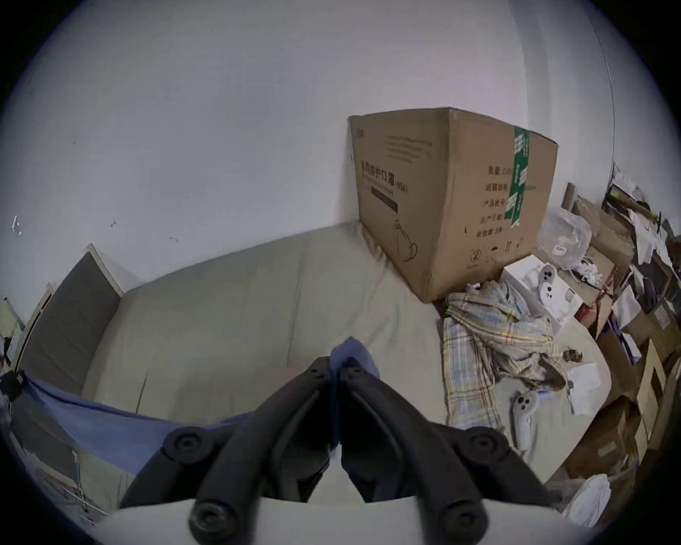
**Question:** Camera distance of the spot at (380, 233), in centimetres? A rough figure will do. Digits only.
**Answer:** 79

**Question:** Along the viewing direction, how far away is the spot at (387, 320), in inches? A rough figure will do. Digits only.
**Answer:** 21

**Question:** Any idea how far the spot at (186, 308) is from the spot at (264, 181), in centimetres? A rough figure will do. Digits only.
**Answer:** 61

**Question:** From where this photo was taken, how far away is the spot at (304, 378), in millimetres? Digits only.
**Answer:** 87

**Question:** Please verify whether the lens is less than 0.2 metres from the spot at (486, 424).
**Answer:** No

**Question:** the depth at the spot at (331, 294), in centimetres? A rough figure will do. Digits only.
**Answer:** 64

